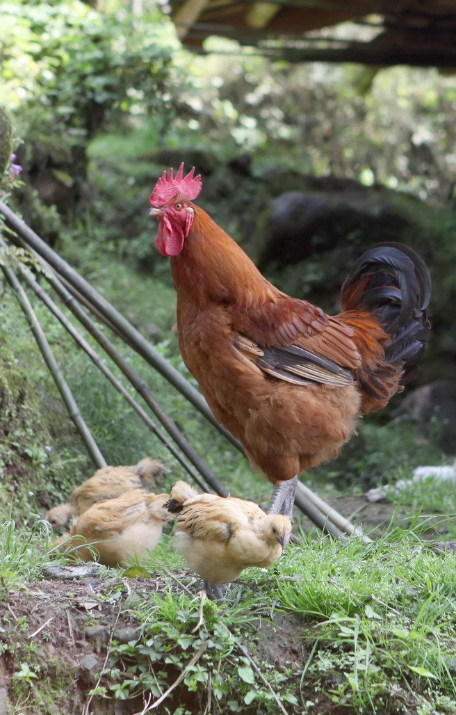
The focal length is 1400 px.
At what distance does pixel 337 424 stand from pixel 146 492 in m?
1.50

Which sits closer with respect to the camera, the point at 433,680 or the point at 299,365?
the point at 433,680

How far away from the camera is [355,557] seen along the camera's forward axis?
307 inches

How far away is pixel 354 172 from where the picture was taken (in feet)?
95.3

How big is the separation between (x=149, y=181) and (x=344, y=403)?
1609 cm

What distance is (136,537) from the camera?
853 centimetres

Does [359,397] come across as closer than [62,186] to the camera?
Yes

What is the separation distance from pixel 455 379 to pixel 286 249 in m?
3.63

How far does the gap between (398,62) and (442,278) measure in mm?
3491

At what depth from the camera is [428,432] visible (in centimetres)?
1780

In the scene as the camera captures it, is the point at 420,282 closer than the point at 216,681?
No

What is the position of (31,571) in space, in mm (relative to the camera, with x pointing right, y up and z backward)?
(-1018, -1108, -7238)

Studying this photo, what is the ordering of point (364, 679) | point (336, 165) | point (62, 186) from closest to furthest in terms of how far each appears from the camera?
point (364, 679)
point (62, 186)
point (336, 165)

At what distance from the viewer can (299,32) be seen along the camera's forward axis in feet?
65.7

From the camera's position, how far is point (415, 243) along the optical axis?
21.3m

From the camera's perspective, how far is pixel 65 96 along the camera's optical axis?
18.1 m

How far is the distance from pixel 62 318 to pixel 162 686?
4856 millimetres

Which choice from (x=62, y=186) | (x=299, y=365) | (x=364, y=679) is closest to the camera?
(x=364, y=679)

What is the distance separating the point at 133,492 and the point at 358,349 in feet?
6.24

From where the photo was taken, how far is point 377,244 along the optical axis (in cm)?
1042

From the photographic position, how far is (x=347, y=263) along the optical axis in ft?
69.7

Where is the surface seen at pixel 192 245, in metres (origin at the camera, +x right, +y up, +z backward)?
(-0.22, 0.70, -8.73)

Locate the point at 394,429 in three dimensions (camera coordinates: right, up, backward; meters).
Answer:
(2.10, -0.91, -17.66)
